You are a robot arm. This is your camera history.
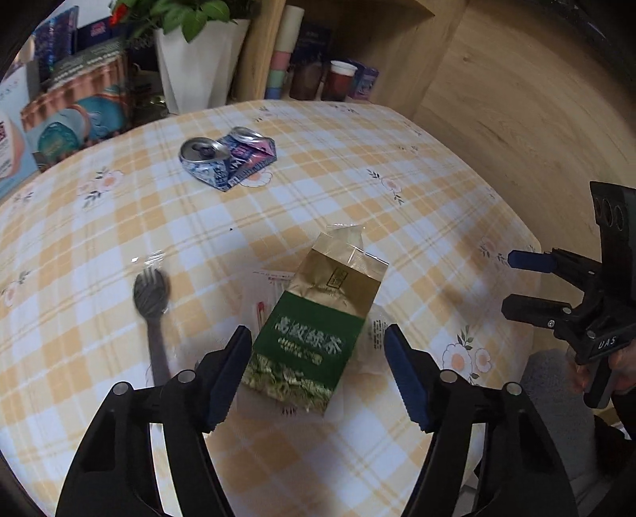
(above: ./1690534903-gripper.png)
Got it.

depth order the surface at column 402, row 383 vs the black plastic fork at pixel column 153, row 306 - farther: black plastic fork at pixel column 153, row 306
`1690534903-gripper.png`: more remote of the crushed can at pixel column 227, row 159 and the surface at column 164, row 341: crushed can at pixel column 227, row 159
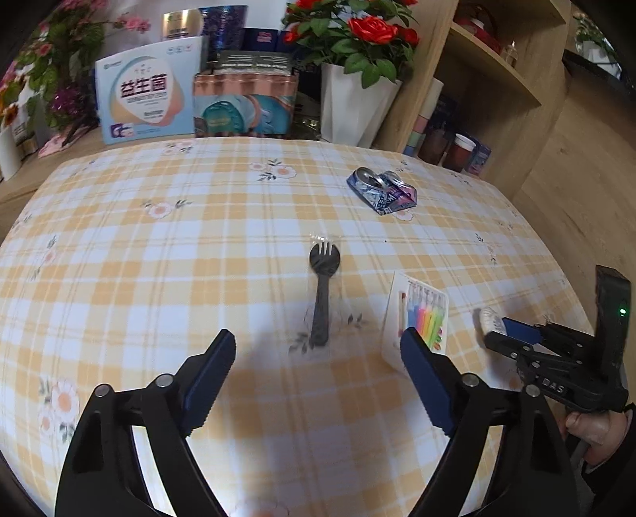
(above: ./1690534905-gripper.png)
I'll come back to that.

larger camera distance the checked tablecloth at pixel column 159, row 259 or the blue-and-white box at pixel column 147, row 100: blue-and-white box
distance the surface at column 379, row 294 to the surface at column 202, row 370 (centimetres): 17.9
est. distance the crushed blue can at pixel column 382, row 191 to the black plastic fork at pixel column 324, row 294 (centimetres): 16.6
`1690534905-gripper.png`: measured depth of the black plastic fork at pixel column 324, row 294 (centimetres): 21.1
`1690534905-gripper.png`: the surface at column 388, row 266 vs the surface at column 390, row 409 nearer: surface at column 390, row 409
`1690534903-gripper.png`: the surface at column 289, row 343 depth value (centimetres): 13.3
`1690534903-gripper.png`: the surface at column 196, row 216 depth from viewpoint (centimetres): 19.7
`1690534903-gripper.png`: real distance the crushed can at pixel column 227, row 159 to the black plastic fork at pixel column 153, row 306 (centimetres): 15.3
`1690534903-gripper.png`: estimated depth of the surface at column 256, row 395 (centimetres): 13.3
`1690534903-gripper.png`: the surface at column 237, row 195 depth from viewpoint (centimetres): 22.3
